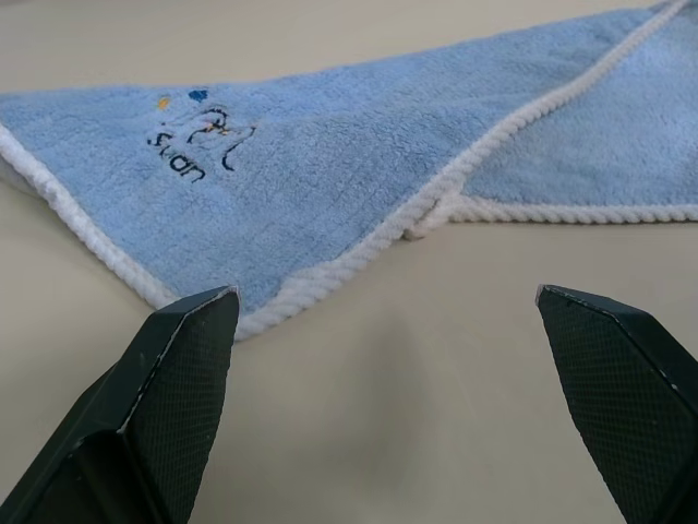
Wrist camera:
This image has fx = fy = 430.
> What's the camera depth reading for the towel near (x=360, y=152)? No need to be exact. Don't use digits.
eight inches
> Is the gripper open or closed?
Open
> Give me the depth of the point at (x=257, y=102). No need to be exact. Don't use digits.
nine inches
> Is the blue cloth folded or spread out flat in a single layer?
Folded
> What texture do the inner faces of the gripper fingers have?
A fine grid texture
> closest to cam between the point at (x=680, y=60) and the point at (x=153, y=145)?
the point at (x=153, y=145)
